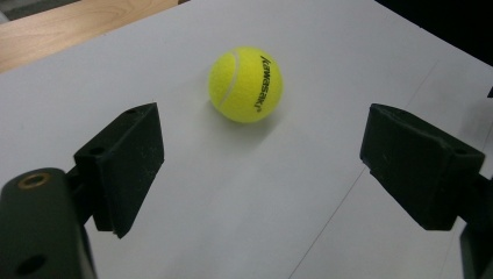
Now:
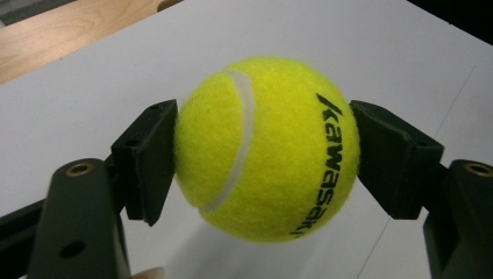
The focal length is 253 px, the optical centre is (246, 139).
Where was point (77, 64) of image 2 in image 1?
[116, 39]
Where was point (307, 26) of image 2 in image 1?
[303, 21]
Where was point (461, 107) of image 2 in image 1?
[426, 89]
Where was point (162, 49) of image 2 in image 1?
[185, 32]
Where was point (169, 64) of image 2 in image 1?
[191, 43]
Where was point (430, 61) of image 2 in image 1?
[403, 54]
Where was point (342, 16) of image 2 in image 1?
[332, 16]
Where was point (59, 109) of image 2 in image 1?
[105, 72]
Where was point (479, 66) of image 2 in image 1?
[442, 61]
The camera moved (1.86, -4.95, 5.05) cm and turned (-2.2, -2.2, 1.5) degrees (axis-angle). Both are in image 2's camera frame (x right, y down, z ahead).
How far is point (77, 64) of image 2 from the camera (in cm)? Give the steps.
Same point in image 1: (116, 39)
Lens distortion: small
Without the rotation = (116, 39) rotated by (2.2, 2.2, -1.5) degrees = (123, 33)
Disparity in x = 123 - 77 = 46 px
Pixels from centre = 123 - 246 = -123 px
Depth = (focal length * move right - pixels from centre * move ahead) / disparity = (253 * 1.86 - (-123) * 5.05) / 46 = (470.58 - (-621.15)) / 46 = 1091.73 / 46 = 23.7 cm
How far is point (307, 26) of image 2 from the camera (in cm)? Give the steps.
Same point in image 1: (303, 21)
Lens distortion: small
Without the rotation = (303, 21) rotated by (2.2, 2.2, -1.5) degrees = (311, 6)
Disparity in y = 6 - 26 = -20 px
Pixels from centre = 6 - 139 = -133 px
Depth = (focal length * move down - pixels from centre * move ahead) / disparity = (253 * (-4.95) - (-133) * 5.05) / (-20) = (-1252.35 - (-671.65)) / (-20) = -580.7 / (-20) = 29.0 cm
